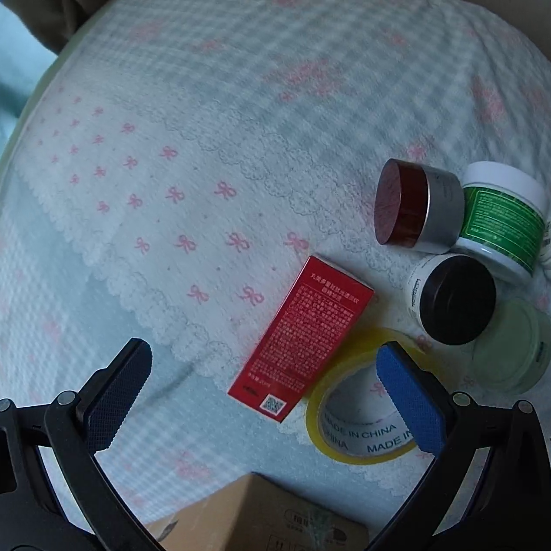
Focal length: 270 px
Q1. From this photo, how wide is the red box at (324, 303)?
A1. 0.038 m

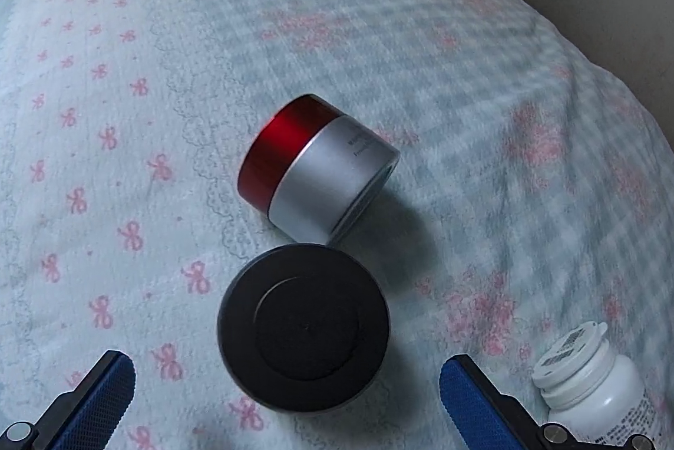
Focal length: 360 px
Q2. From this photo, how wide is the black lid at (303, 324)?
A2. 0.050 m

